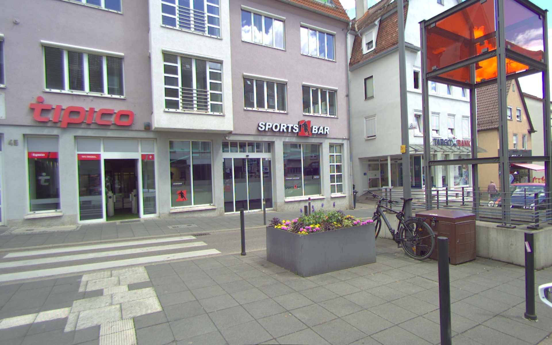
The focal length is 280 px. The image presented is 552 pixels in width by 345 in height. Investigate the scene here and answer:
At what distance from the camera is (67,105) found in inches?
378

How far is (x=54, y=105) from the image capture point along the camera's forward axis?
30.9ft

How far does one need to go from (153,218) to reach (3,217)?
4352 millimetres

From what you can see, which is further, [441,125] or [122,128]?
[441,125]

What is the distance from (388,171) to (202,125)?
1406cm

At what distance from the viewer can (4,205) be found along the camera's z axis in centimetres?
888

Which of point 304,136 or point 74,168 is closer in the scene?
point 74,168

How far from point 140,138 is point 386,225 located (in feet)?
30.8

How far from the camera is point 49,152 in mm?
9561

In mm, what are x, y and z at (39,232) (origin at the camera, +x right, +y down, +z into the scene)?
(-6734, 1561, 7996)

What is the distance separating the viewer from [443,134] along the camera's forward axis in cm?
2115

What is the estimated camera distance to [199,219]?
10.5m

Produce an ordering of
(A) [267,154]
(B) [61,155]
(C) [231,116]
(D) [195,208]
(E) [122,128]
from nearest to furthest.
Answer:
(B) [61,155] < (E) [122,128] < (D) [195,208] < (C) [231,116] < (A) [267,154]

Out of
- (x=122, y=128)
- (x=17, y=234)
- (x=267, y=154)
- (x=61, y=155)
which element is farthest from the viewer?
(x=267, y=154)

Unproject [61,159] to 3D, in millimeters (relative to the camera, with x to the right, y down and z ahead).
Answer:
(-7319, -493, 9542)

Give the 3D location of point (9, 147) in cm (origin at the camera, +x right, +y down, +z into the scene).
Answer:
(-847, -83, 890)

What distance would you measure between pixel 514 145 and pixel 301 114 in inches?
1002

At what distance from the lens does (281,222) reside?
1022cm

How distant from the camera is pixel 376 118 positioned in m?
20.4

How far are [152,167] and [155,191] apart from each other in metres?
0.93

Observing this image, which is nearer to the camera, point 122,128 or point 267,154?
point 122,128

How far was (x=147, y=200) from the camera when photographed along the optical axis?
39.6 ft

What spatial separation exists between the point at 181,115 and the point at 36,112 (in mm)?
4452
